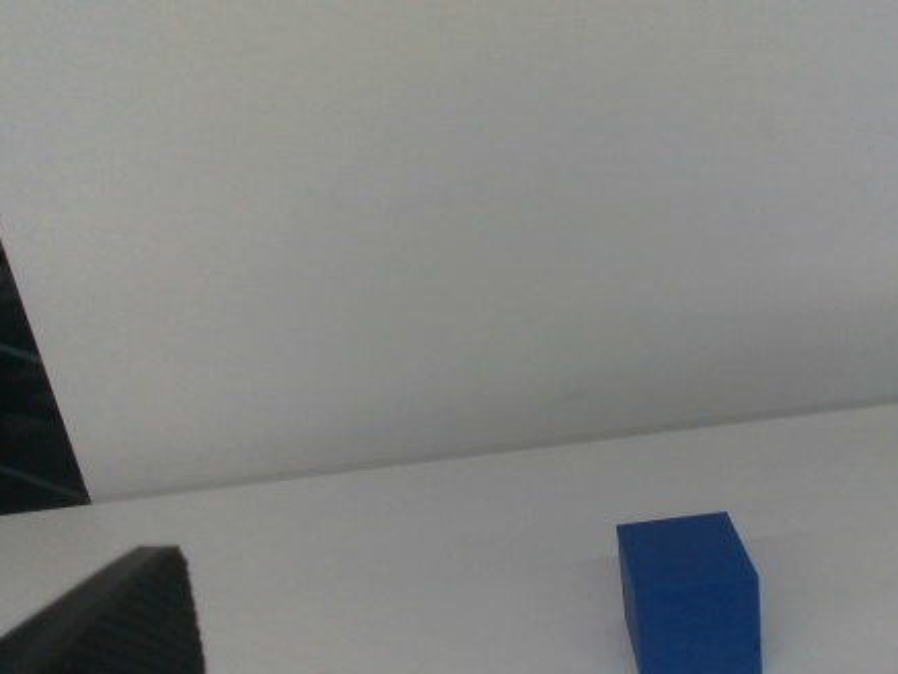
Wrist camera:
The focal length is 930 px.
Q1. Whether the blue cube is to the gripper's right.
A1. yes

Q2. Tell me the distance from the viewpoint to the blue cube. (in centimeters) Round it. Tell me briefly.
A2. Roughly 38 cm from the viewpoint.

